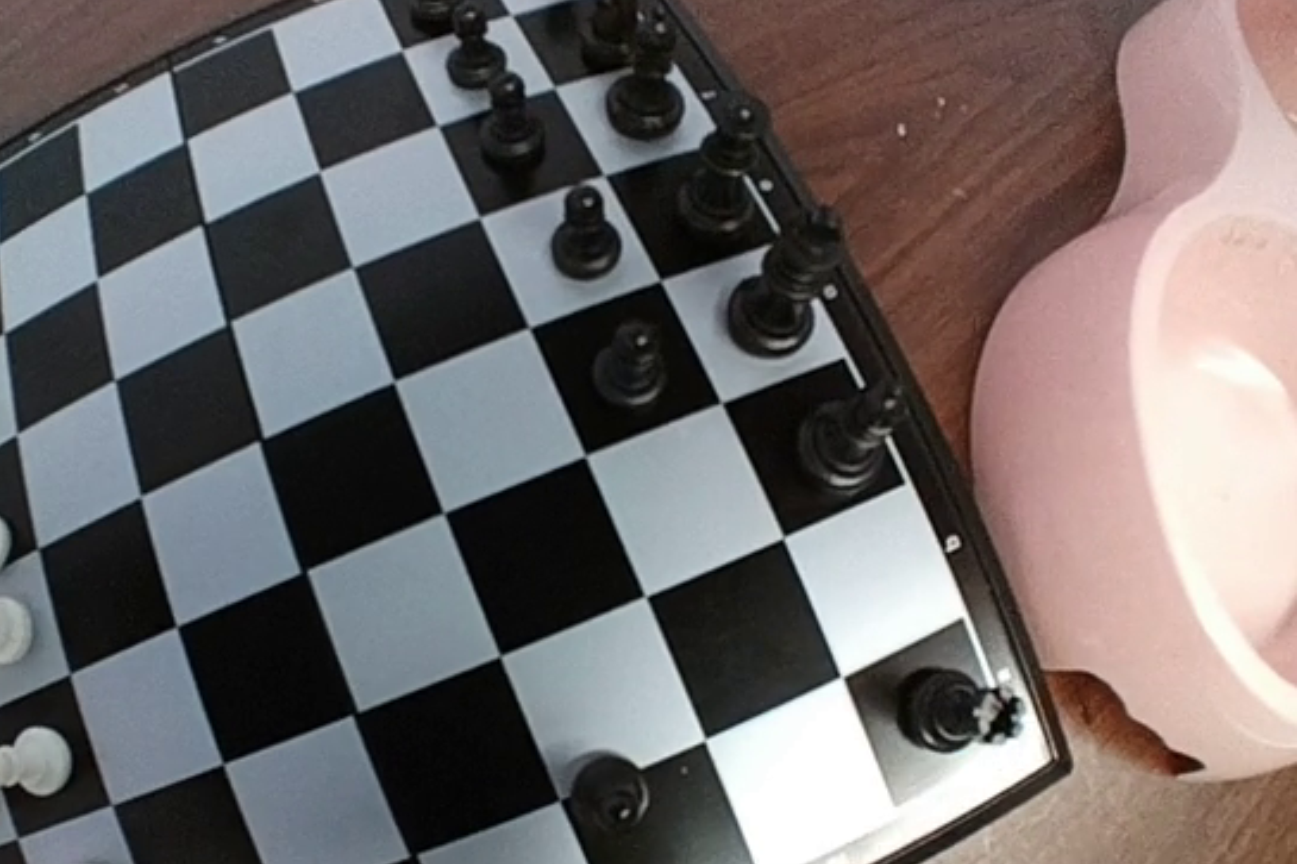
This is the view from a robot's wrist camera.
Operator: What's the actual width across the black pawn at (586,241)? I need it in cm.
Robot: 1.3
